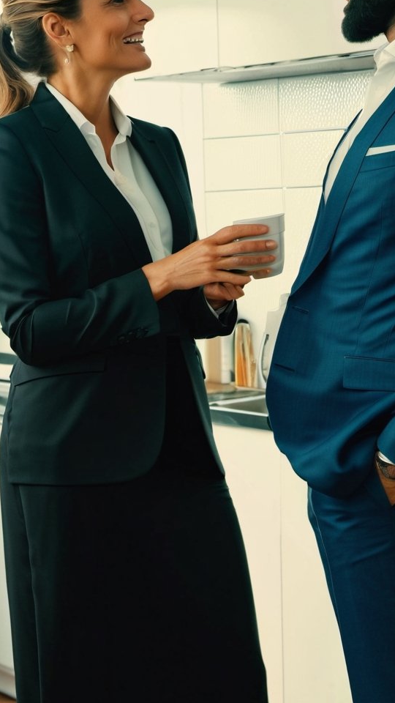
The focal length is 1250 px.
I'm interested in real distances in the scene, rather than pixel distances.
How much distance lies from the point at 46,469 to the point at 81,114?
57cm

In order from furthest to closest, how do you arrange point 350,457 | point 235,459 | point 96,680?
point 235,459 > point 96,680 > point 350,457

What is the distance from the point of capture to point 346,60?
9.04 feet

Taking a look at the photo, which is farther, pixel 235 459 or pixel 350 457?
pixel 235 459

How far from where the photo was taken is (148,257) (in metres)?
2.02

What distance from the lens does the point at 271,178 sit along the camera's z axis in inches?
130

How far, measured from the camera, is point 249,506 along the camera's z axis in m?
2.67

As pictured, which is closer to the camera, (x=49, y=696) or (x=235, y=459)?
(x=49, y=696)

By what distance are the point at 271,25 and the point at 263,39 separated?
4 cm

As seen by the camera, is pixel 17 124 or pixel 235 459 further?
pixel 235 459

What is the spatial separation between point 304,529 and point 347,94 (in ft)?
3.70

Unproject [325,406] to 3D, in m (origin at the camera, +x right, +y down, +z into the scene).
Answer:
(0.18, 0.08, 1.76)

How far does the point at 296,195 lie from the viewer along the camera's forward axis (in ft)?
10.6

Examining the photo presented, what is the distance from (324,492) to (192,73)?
159cm

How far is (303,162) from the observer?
10.5ft

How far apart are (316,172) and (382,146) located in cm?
148

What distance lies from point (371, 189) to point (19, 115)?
1.98 ft

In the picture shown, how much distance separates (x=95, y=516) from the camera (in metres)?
1.98

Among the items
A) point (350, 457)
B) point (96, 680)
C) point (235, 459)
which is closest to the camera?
point (350, 457)

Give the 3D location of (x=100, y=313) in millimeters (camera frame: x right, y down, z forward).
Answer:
(-145, -56, 1880)

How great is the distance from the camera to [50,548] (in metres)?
1.97

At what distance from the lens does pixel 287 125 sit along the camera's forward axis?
3.25m

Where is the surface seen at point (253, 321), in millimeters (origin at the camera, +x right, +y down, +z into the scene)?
(148, -80, 3333)
